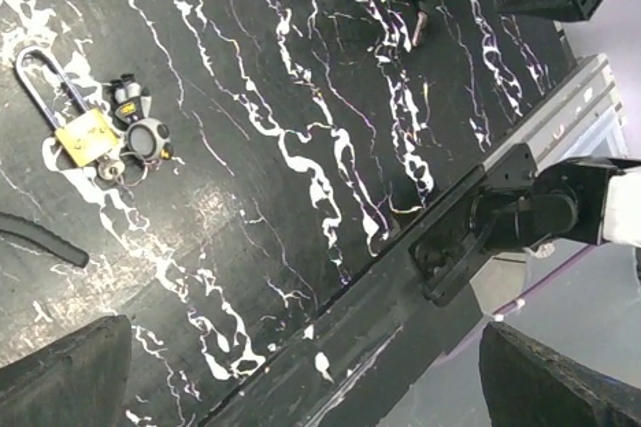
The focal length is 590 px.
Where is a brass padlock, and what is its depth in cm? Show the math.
Position in the image: (89, 138)
Opposite edges: (29, 48), (115, 178)
Apparent size = √((115 - 29)² + (178 - 48)²) = 156 px
Physical size ≈ 9.0 cm
Distance = focal length × physical size / apparent size = 590 × 9.0 / 156 = 34.0 cm
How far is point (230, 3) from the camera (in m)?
0.423
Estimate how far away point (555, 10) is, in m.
0.490
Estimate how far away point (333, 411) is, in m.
0.493
